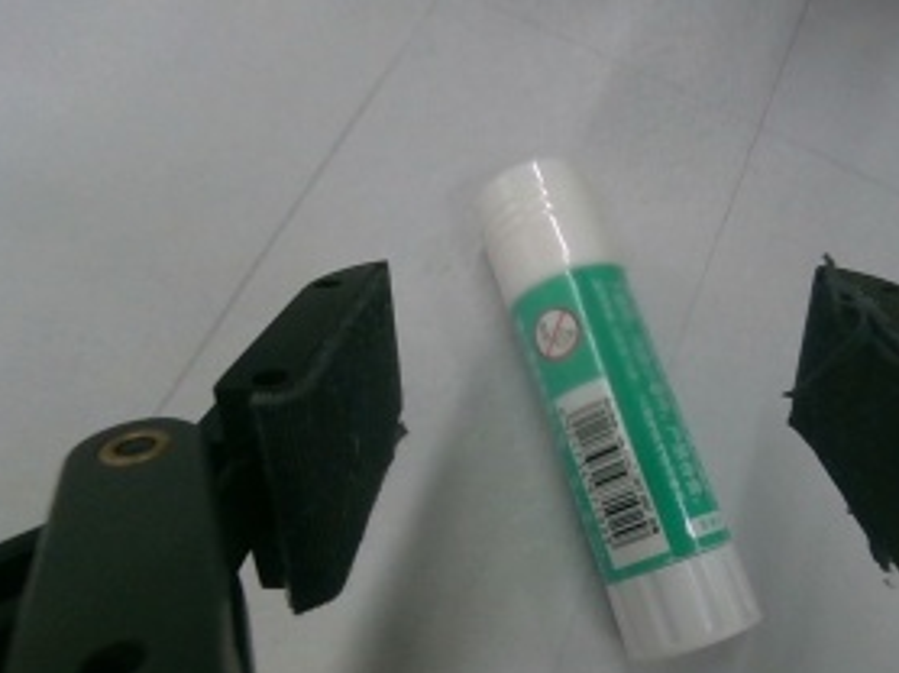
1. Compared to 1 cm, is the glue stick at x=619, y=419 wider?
Yes
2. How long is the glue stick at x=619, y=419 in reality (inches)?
3.8 in
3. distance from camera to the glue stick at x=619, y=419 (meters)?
0.124 m
